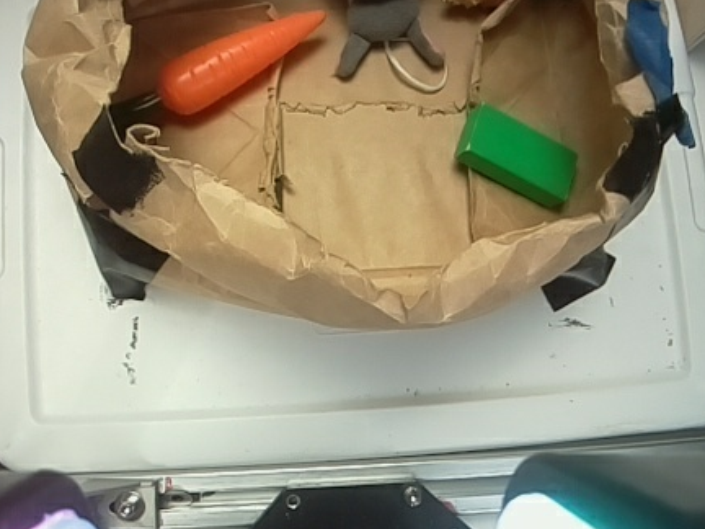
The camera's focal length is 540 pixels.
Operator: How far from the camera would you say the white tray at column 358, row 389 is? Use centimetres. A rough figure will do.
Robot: roughly 28 cm
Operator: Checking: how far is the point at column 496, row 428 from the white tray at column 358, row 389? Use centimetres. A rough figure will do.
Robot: roughly 8 cm
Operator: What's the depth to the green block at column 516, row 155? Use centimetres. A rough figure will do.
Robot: roughly 29 cm
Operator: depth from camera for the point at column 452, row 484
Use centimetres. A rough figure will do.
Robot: roughly 28 cm
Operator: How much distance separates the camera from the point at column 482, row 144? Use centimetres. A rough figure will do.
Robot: roughly 29 cm
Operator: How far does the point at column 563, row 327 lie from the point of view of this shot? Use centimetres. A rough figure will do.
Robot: roughly 30 cm
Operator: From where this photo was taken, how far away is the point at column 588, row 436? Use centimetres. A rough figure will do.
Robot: roughly 29 cm
